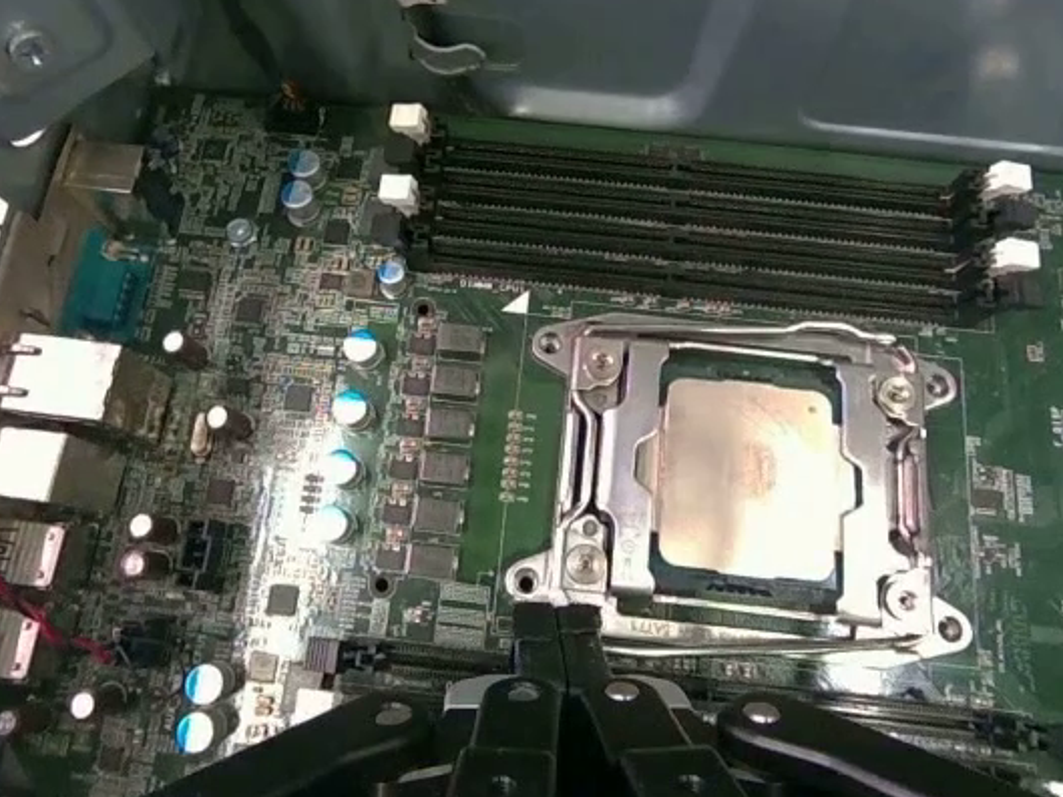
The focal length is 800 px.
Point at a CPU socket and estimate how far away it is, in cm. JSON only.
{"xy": [742, 476], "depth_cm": 17.8}
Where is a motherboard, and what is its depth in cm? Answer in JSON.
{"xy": [380, 456], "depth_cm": 18.6}
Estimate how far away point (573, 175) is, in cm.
20.6
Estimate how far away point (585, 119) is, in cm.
21.6
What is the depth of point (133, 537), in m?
0.171
